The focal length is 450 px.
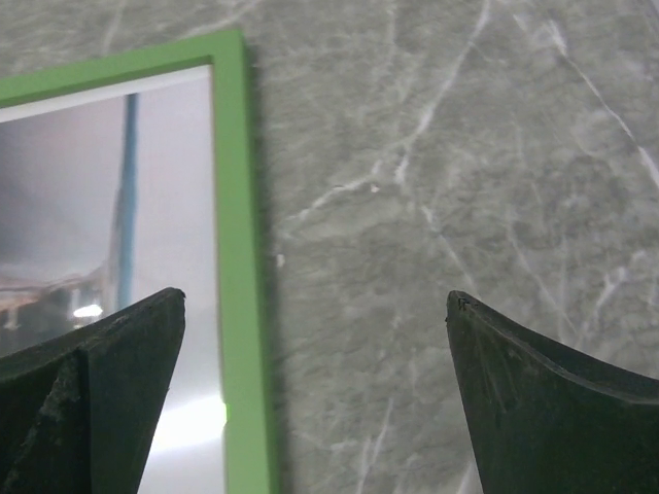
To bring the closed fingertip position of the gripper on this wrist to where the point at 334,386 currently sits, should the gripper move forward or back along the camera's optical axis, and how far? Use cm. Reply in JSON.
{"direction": "forward", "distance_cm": 8.7}

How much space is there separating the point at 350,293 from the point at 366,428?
0.233 ft

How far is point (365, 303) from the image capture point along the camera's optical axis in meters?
0.25

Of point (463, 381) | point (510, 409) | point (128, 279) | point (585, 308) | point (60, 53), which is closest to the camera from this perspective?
point (510, 409)

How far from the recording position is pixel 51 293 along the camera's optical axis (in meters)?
0.27

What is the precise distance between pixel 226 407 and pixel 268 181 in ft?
0.45

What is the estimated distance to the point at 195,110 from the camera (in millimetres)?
303

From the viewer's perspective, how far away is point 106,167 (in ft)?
0.97

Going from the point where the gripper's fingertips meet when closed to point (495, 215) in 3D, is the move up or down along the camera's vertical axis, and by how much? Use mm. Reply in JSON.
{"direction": "up", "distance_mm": 36}

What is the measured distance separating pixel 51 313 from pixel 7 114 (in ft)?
0.55

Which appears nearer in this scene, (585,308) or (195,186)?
(585,308)

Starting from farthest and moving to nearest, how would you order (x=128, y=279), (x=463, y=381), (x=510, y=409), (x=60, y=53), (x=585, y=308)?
1. (x=60, y=53)
2. (x=128, y=279)
3. (x=585, y=308)
4. (x=463, y=381)
5. (x=510, y=409)

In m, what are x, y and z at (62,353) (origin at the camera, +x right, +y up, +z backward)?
(-0.054, -0.022, -0.090)

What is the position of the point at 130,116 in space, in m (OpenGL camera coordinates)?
(-0.139, 0.091, -0.309)

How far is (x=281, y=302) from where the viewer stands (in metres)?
0.26

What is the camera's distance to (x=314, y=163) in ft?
0.94

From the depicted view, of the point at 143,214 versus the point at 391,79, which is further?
the point at 391,79

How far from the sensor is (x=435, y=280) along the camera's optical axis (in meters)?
0.25

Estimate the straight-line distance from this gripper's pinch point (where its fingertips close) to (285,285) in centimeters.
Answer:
11.2

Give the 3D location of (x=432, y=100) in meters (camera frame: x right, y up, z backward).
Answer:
(0.068, 0.096, -0.292)

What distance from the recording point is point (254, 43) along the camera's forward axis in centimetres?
33.2

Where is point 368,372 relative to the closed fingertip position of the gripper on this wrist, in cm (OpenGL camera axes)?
(2.6, -4.8, -8.7)

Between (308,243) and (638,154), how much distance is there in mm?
201

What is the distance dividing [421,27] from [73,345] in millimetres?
308

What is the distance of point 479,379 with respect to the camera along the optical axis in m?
0.12

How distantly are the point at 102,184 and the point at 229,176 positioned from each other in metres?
0.09

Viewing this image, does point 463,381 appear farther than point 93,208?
No
